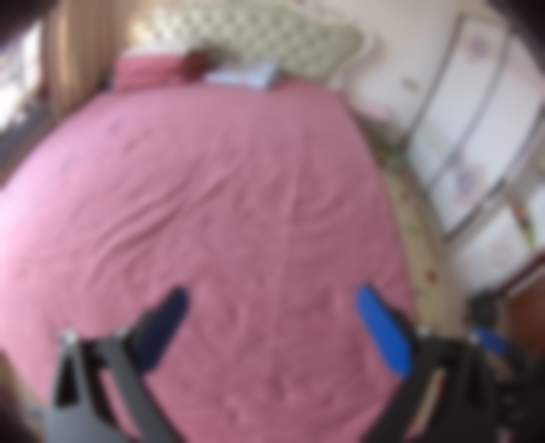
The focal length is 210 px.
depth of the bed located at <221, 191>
Approx. 0.538 m.
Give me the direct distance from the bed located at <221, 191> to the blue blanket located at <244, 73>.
Approx. 1.164 m.
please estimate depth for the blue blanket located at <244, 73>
Approx. 1.156 m.
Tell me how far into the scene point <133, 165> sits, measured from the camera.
Approx. 0.548 m.
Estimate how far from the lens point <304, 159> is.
Approx. 0.687 m.
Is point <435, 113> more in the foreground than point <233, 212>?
No.
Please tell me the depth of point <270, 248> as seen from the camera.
Approx. 0.463 m.
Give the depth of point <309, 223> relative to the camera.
Approx. 0.523 m.
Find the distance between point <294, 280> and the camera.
Approx. 0.426 m.
